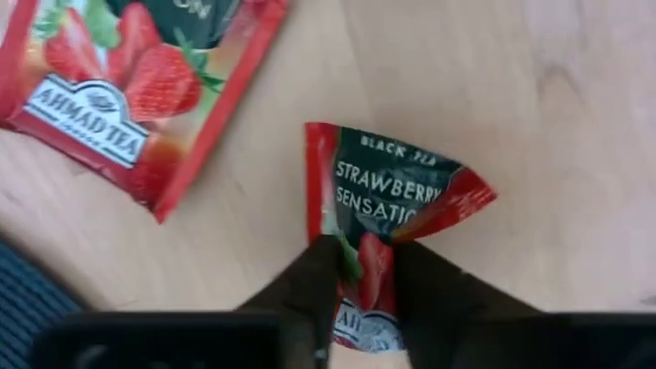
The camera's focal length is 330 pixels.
### What is the distance between the camera and point <641, 249>? Round it. Say it as you would aloud.
Nine centimetres

### So how far is point <641, 249> from point <336, 72>? Round it. Say it as you would aloud.
Ten centimetres

### Is the separation between point <637, 217> and the camera under 20 centimetres? Reply YES or NO.
YES

### What's the camera depth reading for point <75, 254>? Round it. Say it as you would aloud.
Nine centimetres

### How far into the scene is point <461, 78>, counting from the camera? Round it. Say it as you would aloud.
Eight centimetres

### How far from the camera would you say point <394, 91> is? Round it. Say it as you would aloud.
Eight centimetres

### Could you check if point <336, 72> is closer to the camera than 5 centimetres? Reply YES or NO.
NO

### please estimate depth for point <205, 277>
Round it. Say it as you would aloud.
Nine centimetres

